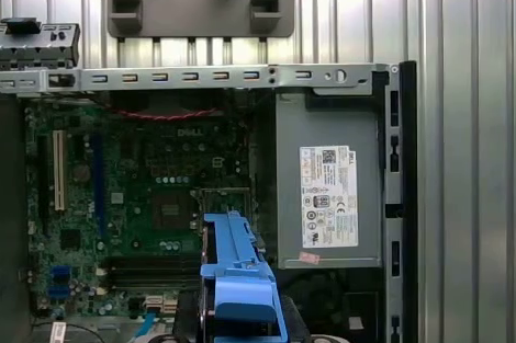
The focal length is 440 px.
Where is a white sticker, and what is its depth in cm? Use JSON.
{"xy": [327, 167], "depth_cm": 32.9}
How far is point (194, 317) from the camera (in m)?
0.134
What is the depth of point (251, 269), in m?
0.154
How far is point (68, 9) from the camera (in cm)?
48.5
